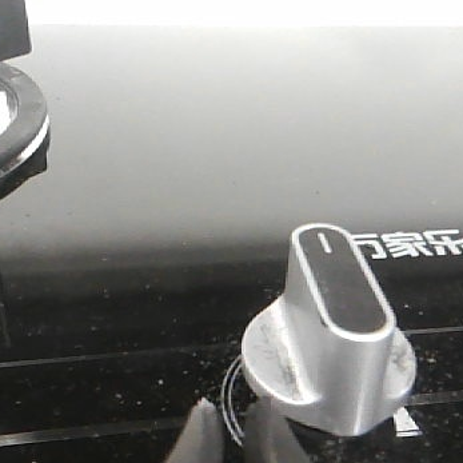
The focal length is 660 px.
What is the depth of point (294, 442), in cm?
9.8
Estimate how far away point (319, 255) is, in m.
0.153
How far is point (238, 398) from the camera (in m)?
0.172
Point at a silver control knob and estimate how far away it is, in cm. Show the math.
Pixel: (324, 352)
Opposite edges: (299, 420), (370, 271)
Apparent span = √((370 - 299)² + (420 - 271)²) = 165 px
Actual span ≈ 3.7 cm
Distance from the camera = focal length · actual span / apparent span = 660 · 3.7 / 165 = 14.8 cm
